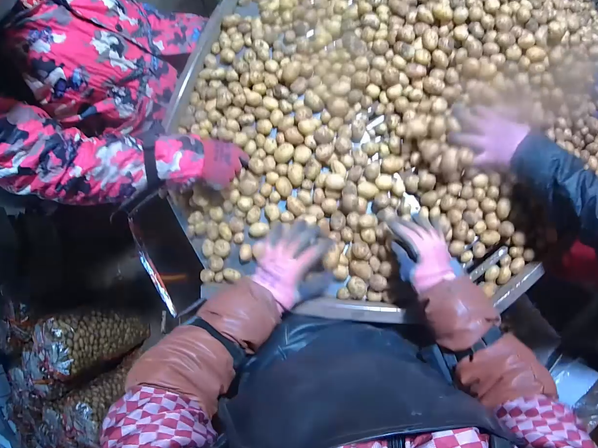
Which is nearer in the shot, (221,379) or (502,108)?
(221,379)

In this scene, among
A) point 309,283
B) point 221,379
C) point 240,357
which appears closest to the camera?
point 221,379

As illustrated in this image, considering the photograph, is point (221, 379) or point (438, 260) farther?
point (438, 260)

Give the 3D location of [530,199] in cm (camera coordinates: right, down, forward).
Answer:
(47.3, -4.8, 48.5)

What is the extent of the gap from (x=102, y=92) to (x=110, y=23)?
13.4 centimetres

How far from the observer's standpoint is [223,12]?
0.633 meters

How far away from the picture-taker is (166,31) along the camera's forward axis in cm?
59.6

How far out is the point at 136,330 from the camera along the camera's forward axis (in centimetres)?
135.1

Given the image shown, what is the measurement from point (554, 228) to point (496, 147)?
209 mm

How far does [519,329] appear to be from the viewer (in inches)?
31.80

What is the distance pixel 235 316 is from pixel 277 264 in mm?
116

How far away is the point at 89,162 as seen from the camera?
1.209ft

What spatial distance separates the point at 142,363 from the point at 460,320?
44.2 cm

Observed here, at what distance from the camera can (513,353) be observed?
12.31 inches

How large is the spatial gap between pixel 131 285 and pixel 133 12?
4.768 ft

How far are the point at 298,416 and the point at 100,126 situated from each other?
0.633 meters

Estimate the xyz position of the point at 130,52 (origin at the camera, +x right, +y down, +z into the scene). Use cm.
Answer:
(-36.0, -33.3, 46.9)

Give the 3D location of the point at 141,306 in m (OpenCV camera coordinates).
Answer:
(-0.949, 0.490, 1.573)

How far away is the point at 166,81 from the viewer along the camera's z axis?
0.637 meters

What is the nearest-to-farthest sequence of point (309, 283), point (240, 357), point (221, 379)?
point (221, 379) → point (240, 357) → point (309, 283)

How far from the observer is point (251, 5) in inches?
25.52

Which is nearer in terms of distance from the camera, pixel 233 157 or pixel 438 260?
pixel 438 260

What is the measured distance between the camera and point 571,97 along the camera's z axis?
1.332 ft
